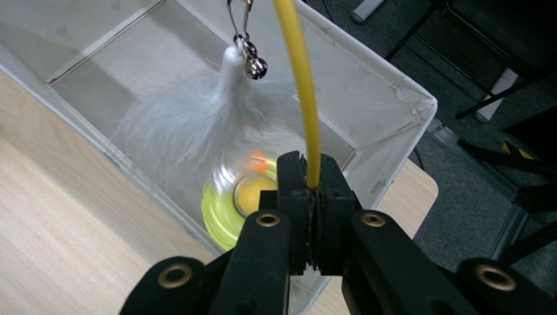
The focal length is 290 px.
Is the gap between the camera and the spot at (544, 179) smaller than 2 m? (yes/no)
Yes.
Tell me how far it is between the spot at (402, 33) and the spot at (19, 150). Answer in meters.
1.53 m.
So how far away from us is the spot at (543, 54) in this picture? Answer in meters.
0.98 m.
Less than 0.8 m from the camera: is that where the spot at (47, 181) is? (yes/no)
Yes.
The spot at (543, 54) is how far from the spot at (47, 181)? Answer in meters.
1.43 m.
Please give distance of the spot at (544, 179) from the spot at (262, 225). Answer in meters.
1.70 m.
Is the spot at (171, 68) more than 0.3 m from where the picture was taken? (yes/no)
Yes.
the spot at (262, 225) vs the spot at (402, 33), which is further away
The spot at (402, 33).
